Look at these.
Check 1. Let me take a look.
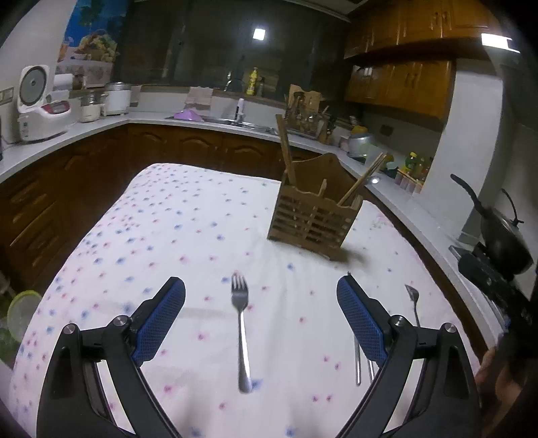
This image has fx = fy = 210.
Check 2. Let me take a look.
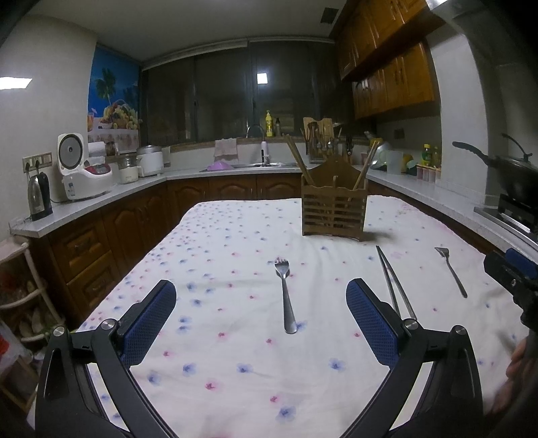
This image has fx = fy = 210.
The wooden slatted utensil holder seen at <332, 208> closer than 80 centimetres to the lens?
yes
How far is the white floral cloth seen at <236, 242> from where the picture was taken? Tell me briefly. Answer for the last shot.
Approximately 44.8 centimetres.
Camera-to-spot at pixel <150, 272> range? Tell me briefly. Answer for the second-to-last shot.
The spot at pixel <150, 272> sits about 26.3 centimetres away.
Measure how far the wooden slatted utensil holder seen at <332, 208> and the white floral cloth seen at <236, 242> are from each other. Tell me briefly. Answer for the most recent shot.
I get 22.3 centimetres.
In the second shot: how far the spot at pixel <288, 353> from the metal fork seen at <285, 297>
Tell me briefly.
About 9.6 centimetres, straight-line.
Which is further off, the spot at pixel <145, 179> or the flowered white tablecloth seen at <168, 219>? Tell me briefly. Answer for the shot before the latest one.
The more distant is the spot at pixel <145, 179>.
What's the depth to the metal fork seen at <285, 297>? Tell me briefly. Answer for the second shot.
I'd say 27.5 centimetres.
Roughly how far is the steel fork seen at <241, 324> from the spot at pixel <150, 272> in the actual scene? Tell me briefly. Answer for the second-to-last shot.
roughly 14.5 centimetres
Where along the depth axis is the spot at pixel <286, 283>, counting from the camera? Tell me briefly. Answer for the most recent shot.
It's roughly 30.4 centimetres from the lens.
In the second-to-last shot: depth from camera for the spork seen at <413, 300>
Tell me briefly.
About 32.1 centimetres from the camera.
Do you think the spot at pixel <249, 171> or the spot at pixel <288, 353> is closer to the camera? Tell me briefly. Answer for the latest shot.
The spot at pixel <288, 353> is closer.
